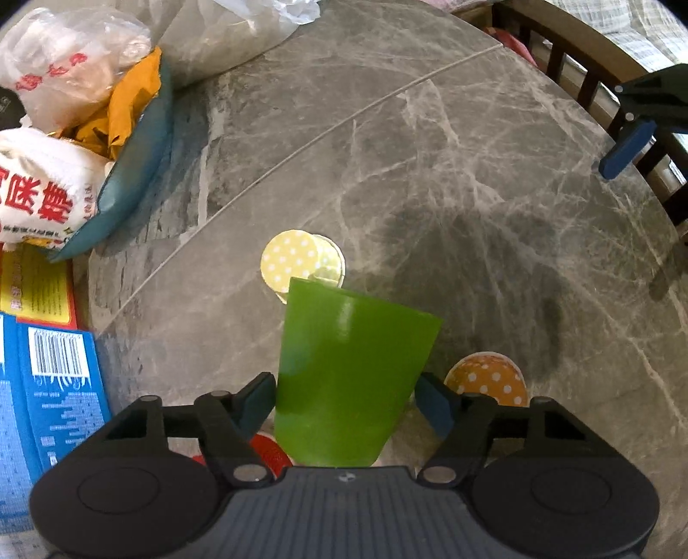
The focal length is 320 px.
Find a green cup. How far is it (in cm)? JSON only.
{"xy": [353, 374], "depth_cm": 11.6}
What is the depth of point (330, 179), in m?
0.208
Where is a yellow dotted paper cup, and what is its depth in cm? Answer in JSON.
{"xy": [300, 262], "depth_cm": 17.7}
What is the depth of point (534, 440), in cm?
6.7
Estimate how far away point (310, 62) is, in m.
0.234
